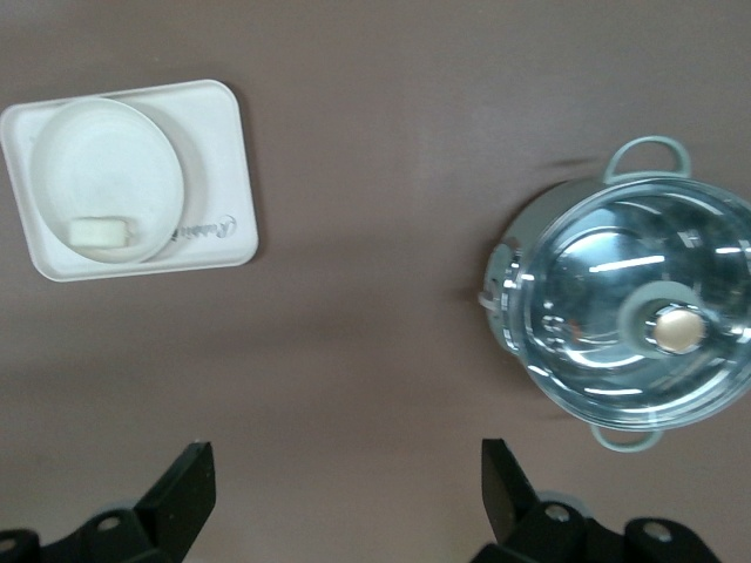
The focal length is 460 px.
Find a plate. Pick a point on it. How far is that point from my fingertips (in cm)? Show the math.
Where the fingertips would meet: pixel (348, 448), depth ≈ 16.4 cm
Plate: pixel (106, 167), depth ≈ 56.3 cm
Ahead = object depth - fingertip depth = 56.3 - 16.4 = 39.9 cm
Right of the fingertips ≈ -33.0 cm
Down from the fingertips ≈ -20.5 cm
Straight-line distance = √(ahead² + right² + down²) = √(39.9² + (-33.0)² + (-20.5)²) = 55.7 cm
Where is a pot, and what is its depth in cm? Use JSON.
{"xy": [575, 310], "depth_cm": 49.3}
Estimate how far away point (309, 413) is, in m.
0.613
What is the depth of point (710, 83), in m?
0.487
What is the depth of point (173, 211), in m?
0.568
